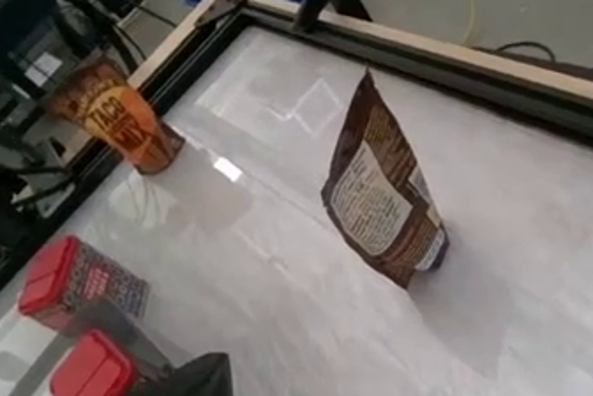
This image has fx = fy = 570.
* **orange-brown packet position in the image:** 383,190
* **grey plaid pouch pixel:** no grey plaid pouch visible
